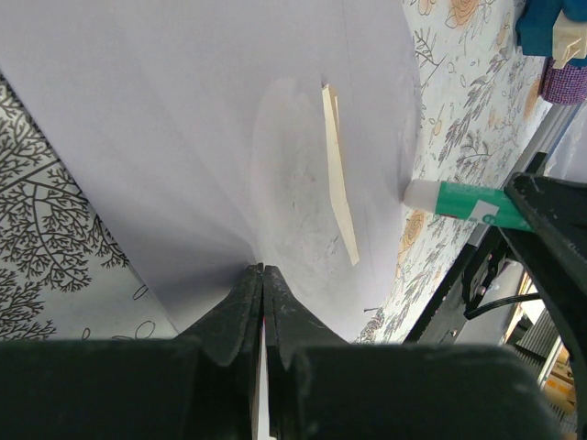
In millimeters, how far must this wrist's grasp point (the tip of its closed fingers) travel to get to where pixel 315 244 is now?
39

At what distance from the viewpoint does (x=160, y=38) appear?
95 mm

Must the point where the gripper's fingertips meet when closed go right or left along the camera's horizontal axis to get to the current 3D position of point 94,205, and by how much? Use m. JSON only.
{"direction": "left", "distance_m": 0.038}

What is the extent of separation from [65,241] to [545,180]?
0.211 m

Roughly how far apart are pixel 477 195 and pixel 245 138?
13.9 cm

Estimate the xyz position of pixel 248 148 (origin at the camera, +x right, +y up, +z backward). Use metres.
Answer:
(-0.015, 0.023, -0.129)

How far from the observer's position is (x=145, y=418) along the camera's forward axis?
2.9 cm

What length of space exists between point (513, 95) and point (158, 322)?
335 mm

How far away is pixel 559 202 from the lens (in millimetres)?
191

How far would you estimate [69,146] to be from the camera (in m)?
0.087

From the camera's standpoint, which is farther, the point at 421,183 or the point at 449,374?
the point at 421,183

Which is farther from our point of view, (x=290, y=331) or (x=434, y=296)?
(x=434, y=296)

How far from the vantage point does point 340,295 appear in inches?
8.48

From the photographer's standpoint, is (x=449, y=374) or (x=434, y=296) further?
(x=434, y=296)

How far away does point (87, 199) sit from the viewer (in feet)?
0.309

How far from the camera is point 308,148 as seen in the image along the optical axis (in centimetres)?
15.3

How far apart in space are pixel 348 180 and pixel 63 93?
0.126 meters

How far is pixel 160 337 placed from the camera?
0.127 metres

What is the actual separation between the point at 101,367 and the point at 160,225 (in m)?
0.085

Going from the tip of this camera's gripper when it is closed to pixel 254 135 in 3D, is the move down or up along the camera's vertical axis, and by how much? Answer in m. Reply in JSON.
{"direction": "up", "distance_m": 0.048}

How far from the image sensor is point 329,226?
0.183 metres

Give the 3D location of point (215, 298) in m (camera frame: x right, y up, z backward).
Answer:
(-0.028, -0.028, -0.140)

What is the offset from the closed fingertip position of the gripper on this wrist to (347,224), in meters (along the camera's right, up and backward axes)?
(0.038, 0.018, -0.047)

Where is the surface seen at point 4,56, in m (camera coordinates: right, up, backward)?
(-0.056, 0.032, -0.073)

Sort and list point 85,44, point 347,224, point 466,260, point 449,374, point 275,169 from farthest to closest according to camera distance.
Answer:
point 466,260
point 347,224
point 275,169
point 85,44
point 449,374

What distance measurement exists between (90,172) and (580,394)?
0.694 feet

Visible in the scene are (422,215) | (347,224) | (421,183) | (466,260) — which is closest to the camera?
(347,224)
